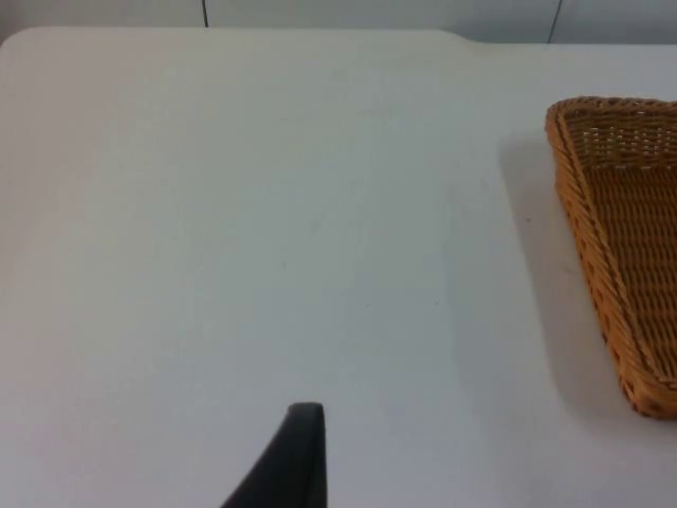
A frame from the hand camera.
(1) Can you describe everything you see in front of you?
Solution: I see a mostly bare, pale white surface with a brown woven wicker basket partly in view at the right edge. A dark, pointed shape, probably part of my gripper, comes up from the bottom edge. A grey background shows along the top.
(2) which is deeper the spot at column 49, row 489 or the spot at column 552, row 246
Answer in a sentence.
Solution: Measured from the camera, the farther of the spot at column 49, row 489 and the spot at column 552, row 246 is the spot at column 552, row 246.
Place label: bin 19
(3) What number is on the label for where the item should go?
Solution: Bin 19
(4) Say the depth of the basket at column 587, row 265. I need it in mm. Answer in a sentence.
Solution: The basket at column 587, row 265 lies at roughly 483 mm from the camera.
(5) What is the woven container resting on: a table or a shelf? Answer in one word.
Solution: Table
(6) What distance separates the spot at column 552, row 246 from the spot at column 185, row 290, in mm? Answer in a sentence.
Solution: In the real scene, the spot at column 552, row 246 and the spot at column 185, row 290 are separated by 303 mm, point to point.
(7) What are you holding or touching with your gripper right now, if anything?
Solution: I don't appear to be holding or touching anything.
(8) Could you tell me how far apart the basket at column 587, row 265 and the spot at column 49, row 489 really are, in mm? Answer in a sentence.
Solution: The segment joining the basket at column 587, row 265 and the spot at column 49, row 489 has a length of 392 mm.
